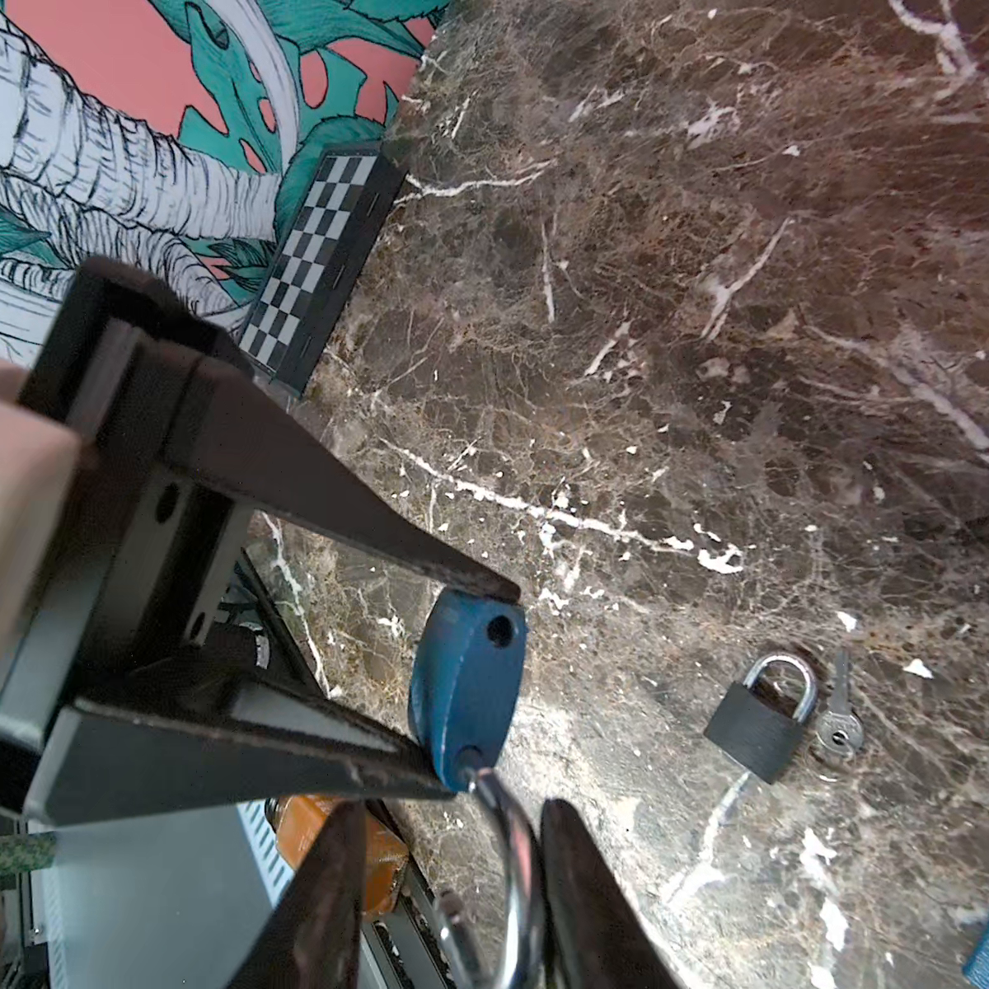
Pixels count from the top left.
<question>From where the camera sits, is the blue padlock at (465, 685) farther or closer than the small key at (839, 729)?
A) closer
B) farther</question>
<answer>A</answer>
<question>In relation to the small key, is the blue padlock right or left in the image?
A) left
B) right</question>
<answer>A</answer>
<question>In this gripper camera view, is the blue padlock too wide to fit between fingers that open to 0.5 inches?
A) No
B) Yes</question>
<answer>B</answer>
